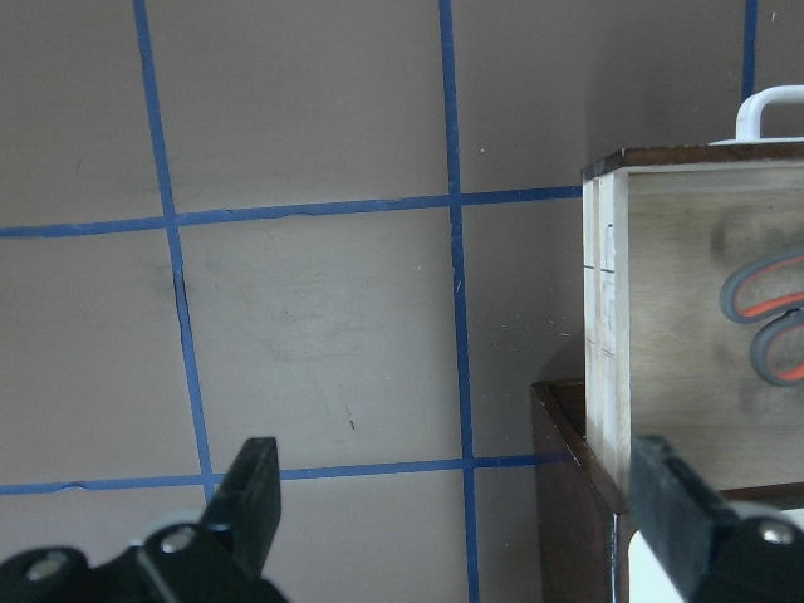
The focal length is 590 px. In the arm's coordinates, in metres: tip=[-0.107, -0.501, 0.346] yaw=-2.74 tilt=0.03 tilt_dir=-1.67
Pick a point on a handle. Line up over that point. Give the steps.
Handle: at (783, 94)
Where the gripper would land: (429, 271)
Gap right in the picture ≈ 0.200 m
Gap up in the picture ≈ 0.118 m
Picture right, in the arm's axes = (cos(yaw), sin(yaw)) = (cos(-2.74), sin(-2.74)) = (-0.920, -0.391)
Picture up, in the arm's axes = (-sin(yaw), cos(yaw)) = (0.391, -0.920)
Move = gap right · picture right + gap up · picture up = 0.200 · (-0.920, -0.391) + 0.118 · (0.391, -0.920) = (-0.138, -0.187) m
Target = tip + move = (-0.107, -0.501) + (-0.138, -0.187) = (-0.245, -0.688) m
Distance to move = √((-0.138)² + (-0.187)²) = 0.232 m
Lined up already (within 0.02 m)? 0.232 ≥ 0.02, so no
